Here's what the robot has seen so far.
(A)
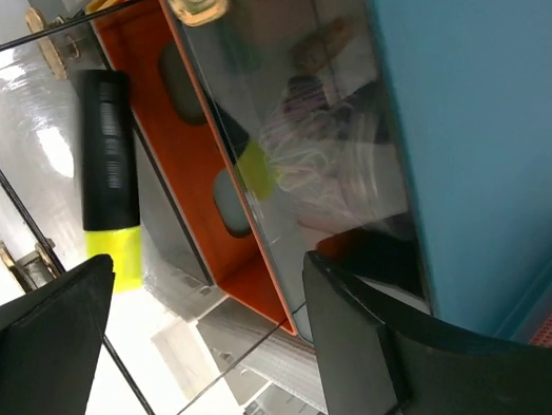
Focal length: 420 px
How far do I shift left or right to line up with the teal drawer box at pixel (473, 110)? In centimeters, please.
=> Right 7.3 cm.
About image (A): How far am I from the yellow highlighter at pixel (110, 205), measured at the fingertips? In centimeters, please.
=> About 6.6 cm.
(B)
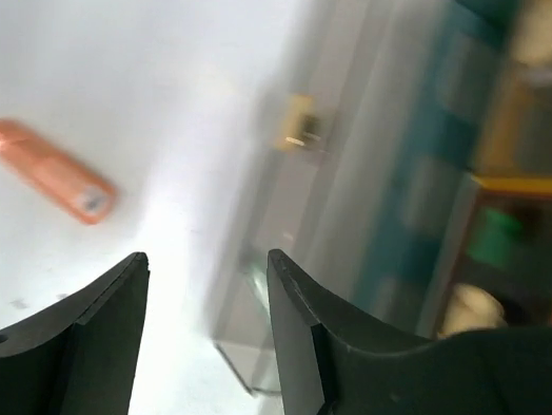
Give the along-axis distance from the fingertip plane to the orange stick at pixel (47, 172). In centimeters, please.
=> About 9.5 cm.
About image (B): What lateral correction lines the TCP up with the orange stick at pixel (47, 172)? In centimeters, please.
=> Left 9.9 cm.
